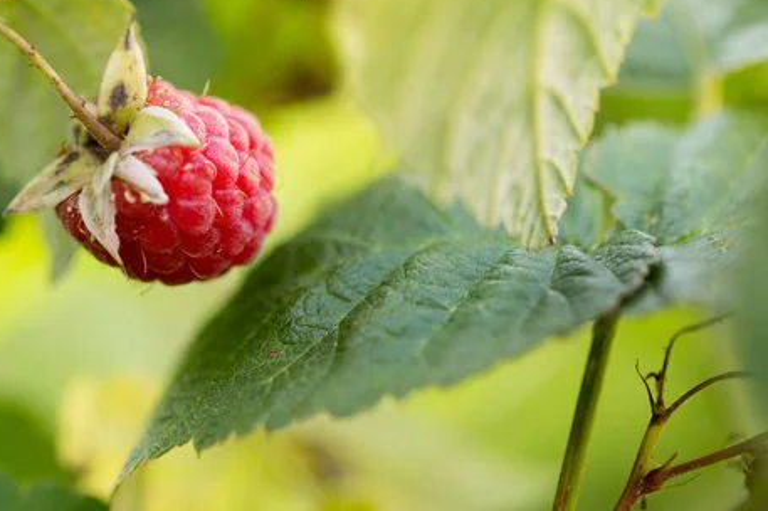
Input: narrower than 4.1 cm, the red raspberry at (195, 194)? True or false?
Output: True.
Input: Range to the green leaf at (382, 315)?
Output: 14.0 cm.
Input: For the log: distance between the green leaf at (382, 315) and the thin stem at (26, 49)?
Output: 3.8 cm.
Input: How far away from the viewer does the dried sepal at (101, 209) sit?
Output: 14.0 cm.
